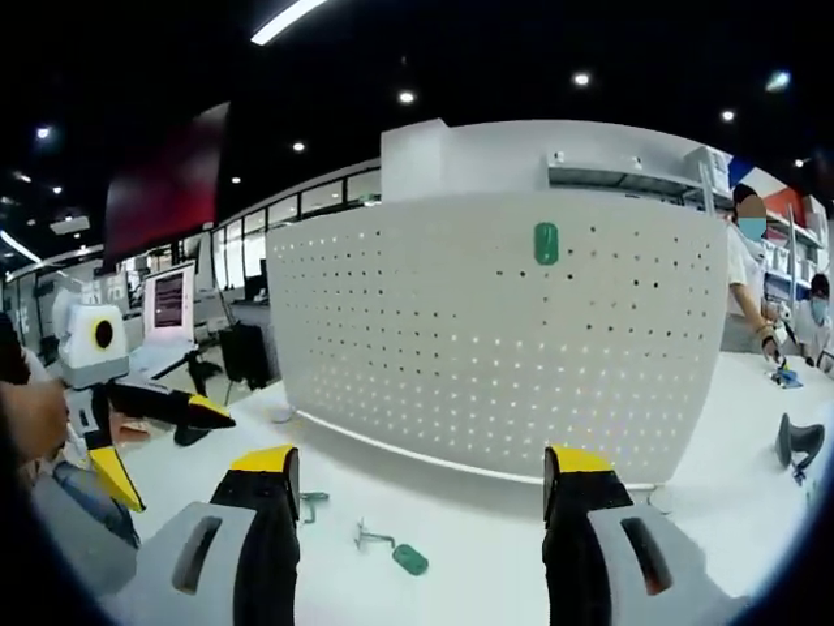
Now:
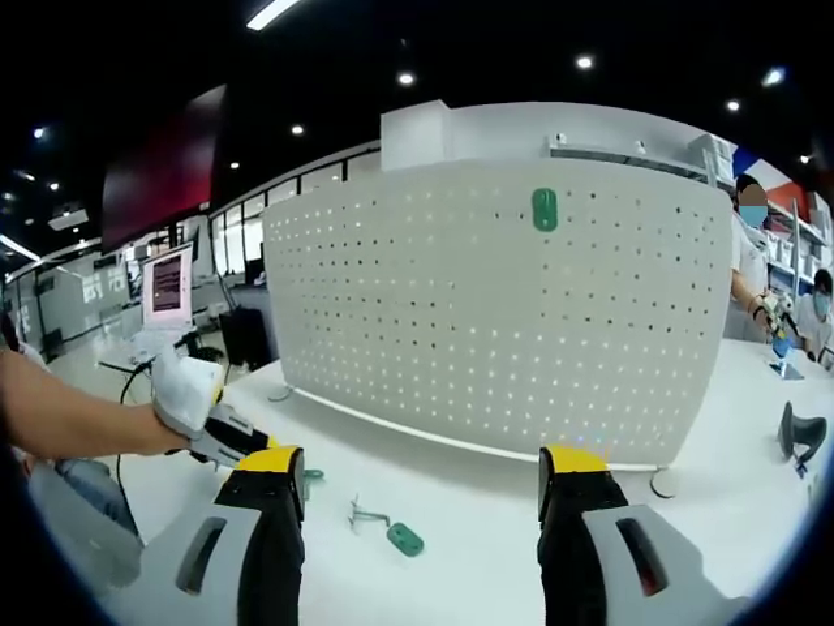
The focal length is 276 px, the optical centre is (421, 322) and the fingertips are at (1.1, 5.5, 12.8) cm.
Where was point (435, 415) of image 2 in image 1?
[438, 440]
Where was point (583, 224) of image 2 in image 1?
[583, 257]
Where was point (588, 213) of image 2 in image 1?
[588, 246]
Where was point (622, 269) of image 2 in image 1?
[620, 299]
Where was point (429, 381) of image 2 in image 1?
[432, 408]
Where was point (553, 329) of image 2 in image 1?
[552, 359]
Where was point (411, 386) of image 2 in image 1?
[414, 412]
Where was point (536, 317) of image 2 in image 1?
[536, 347]
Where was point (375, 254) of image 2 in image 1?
[380, 284]
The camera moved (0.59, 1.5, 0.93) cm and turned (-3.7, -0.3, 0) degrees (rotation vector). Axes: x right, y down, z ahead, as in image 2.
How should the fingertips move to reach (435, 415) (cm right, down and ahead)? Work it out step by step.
In image 1: (438, 440)
Lens distortion: small
Corrected for the turn = (438, 440) rotated by (3.7, 0.3, 0) degrees = (439, 419)
Disparity in x = 439 − 435 = 4 px, too small to triangulate
Depth ≈ 37.3 cm
Right of the camera ≈ 2.1 cm
Down from the camera ≈ 13.0 cm
Offset = (right, down, depth) − fingertips = (2.1, 13.0, 37.3) − (1.1, 5.5, 12.8) = (1.0, 7.5, 24.5) cm
Between the fingers? no
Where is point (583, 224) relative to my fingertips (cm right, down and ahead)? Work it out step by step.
In image 1: (583, 257)
Lens distortion: too large to triangulate
Depth ≈ 22.8 cm
Right of the camera ≈ 16.1 cm
Down from the camera ≈ -9.7 cm
Offset = (right, down, depth) − fingertips = (16.1, -9.7, 22.8) − (1.1, 5.5, 12.8) = (15.0, -15.2, 10.0) cm
Between the fingers? no
